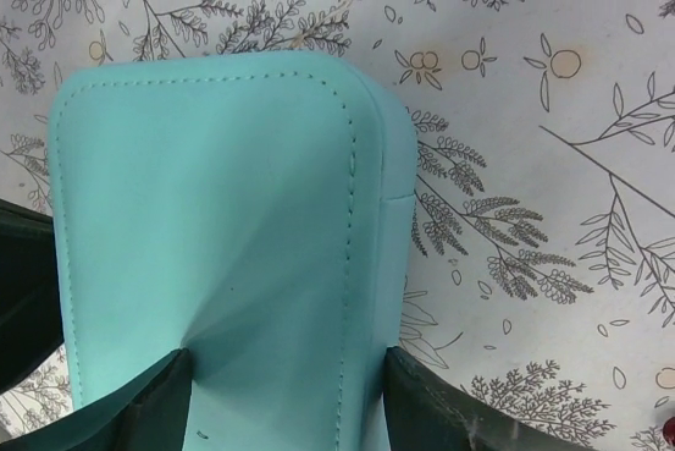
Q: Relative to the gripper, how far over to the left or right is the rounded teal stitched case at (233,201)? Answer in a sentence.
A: The left-right offset of the rounded teal stitched case at (233,201) with respect to the end effector is 0.5 in to the left.
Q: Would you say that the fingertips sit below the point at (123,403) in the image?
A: No.
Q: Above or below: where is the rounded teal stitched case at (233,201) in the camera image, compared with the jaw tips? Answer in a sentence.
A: In the camera image, the rounded teal stitched case at (233,201) is above the jaw tips.
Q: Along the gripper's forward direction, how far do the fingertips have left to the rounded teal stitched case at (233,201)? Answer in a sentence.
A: In the pointing direction, the distance still to close between the jaws and the rounded teal stitched case at (233,201) is 0.7 in.
